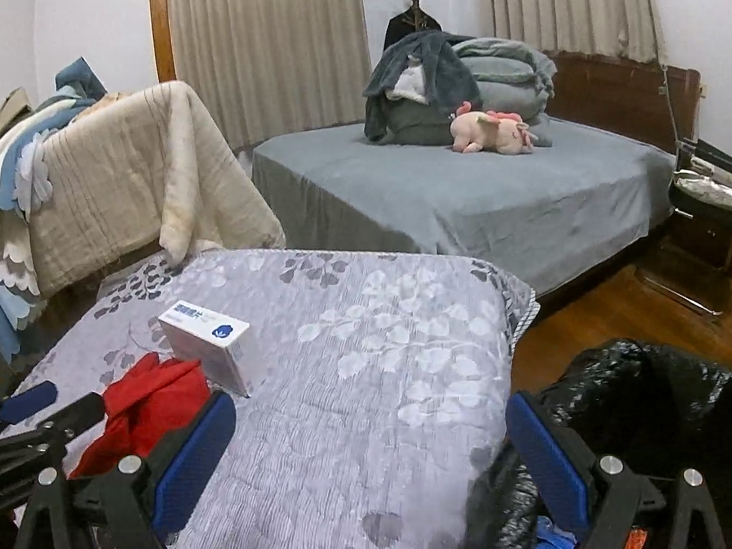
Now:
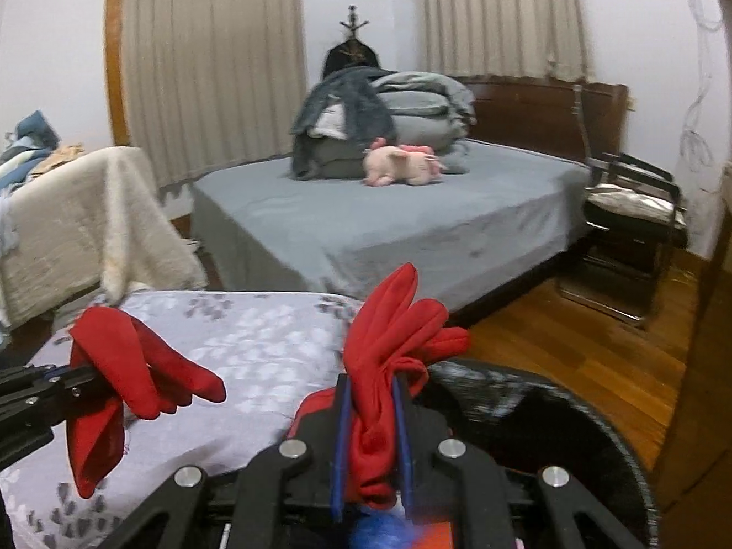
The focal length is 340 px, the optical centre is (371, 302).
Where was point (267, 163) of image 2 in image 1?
[332, 130]
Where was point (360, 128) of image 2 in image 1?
[442, 92]
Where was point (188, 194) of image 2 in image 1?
[246, 161]
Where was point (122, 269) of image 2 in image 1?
[187, 221]
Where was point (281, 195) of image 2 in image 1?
[360, 158]
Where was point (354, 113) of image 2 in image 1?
[435, 76]
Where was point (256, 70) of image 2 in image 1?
[316, 38]
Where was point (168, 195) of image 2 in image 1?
hidden
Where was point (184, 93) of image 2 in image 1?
[239, 59]
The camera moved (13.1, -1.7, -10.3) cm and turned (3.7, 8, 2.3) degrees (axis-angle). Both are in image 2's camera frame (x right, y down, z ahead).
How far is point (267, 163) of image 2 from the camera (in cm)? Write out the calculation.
Same point in image 1: (332, 130)
Lens distortion: too large to triangulate
Depth ≈ 200.7 cm
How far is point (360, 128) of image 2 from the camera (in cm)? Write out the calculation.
Same point in image 1: (442, 92)
Lens distortion: too large to triangulate
Depth ≈ 130.7 cm
